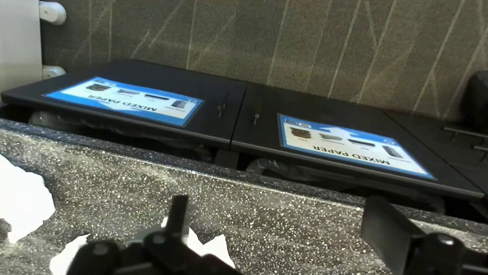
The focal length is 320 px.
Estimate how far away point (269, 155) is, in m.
0.598
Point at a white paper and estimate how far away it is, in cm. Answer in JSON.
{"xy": [16, 195], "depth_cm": 43.2}
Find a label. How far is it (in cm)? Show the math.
Position in the image: (160, 105)
Edges: (70, 86), (193, 113)
Apparent size = √((193 − 70)² + (113 − 86)²) = 126 px
Physical size ≈ 28.1 cm
Depth = focal length × physical size ÷ apparent size = 320 × 28.1 ÷ 126 = 71.4 cm
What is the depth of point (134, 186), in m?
0.452
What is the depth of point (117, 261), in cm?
10.4
